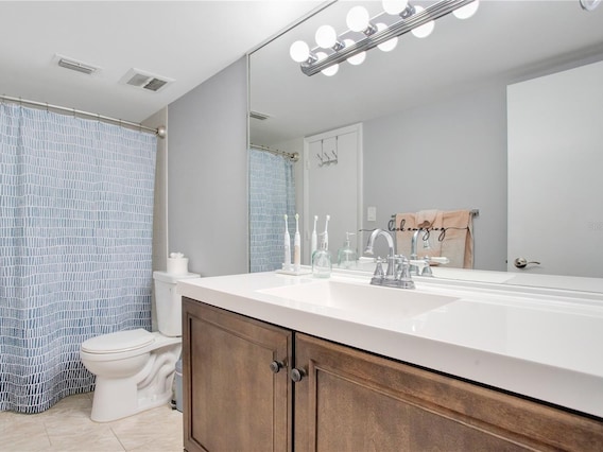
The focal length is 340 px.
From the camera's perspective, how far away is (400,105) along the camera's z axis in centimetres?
134

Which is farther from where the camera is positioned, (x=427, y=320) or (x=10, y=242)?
(x=10, y=242)

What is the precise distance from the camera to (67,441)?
1696 mm

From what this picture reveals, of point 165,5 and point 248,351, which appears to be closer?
point 248,351

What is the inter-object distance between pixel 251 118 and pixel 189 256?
1.09 m

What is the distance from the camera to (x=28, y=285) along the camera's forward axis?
196 cm

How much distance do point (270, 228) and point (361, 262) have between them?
0.58 metres

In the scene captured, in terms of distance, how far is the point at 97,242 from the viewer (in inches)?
90.2

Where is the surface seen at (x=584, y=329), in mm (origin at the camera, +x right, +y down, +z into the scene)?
(570, 209, 711)

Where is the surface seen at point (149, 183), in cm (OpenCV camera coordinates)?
(-119, -33, 258)

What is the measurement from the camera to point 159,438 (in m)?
1.76

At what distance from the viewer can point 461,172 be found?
1172 millimetres

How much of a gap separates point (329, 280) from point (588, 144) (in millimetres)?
879

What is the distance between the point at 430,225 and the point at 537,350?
0.72 m

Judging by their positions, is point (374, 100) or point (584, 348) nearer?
point (584, 348)

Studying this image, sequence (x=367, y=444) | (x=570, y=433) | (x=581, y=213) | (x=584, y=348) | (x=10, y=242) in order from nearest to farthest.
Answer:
(x=570, y=433) < (x=584, y=348) < (x=367, y=444) < (x=581, y=213) < (x=10, y=242)

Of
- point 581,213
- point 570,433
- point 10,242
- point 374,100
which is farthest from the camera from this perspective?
point 10,242

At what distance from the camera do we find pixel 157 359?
7.05 feet

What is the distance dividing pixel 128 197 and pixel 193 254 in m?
0.68

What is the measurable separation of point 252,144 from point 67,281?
5.02 ft

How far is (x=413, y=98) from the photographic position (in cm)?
130

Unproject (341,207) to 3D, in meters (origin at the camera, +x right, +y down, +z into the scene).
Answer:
(0.18, -0.08, 1.54)

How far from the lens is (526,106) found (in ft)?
3.43
